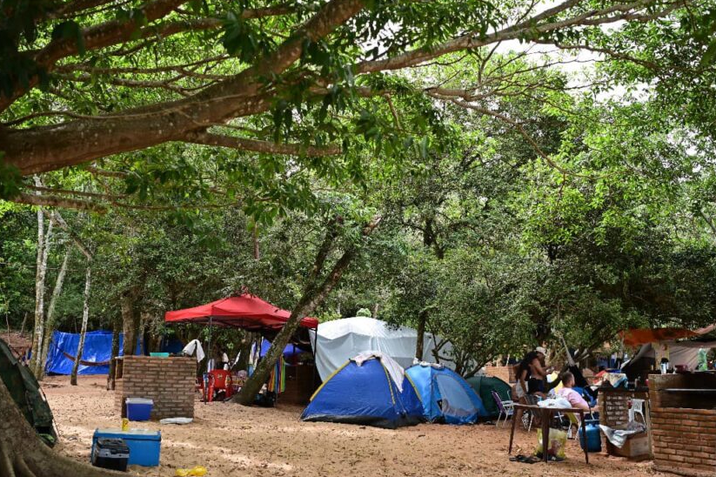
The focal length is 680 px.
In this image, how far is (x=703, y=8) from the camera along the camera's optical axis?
265 inches

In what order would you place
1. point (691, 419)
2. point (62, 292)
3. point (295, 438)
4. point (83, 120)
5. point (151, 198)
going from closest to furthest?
point (83, 120) → point (151, 198) → point (691, 419) → point (295, 438) → point (62, 292)

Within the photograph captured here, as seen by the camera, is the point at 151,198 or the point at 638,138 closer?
the point at 151,198

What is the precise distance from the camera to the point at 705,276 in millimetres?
13020

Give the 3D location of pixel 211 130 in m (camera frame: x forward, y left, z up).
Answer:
(9.02, 1.95, 1.44)

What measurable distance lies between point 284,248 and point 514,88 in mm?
7836

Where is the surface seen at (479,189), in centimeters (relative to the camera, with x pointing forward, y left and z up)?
(1456, -257, 104)

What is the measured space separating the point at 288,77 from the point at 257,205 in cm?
178

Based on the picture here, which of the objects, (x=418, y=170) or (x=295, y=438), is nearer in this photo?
(x=418, y=170)

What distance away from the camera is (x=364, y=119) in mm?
4182

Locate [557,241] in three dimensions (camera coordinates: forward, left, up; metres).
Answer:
(12.77, -3.68, -0.06)

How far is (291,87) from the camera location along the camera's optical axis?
4.18 meters

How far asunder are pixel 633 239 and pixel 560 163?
2255mm

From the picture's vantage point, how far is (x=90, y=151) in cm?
500

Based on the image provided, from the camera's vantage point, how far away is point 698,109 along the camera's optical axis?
7861 millimetres

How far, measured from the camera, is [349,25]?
202 inches

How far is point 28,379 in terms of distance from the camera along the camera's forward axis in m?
7.64

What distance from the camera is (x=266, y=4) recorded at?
5.66 m

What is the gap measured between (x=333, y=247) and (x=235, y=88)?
9066mm

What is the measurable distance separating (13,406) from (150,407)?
5235 mm

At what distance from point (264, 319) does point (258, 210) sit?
8348 mm

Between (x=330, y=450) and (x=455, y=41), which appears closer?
(x=455, y=41)

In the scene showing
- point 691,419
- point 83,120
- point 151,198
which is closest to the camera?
point 83,120
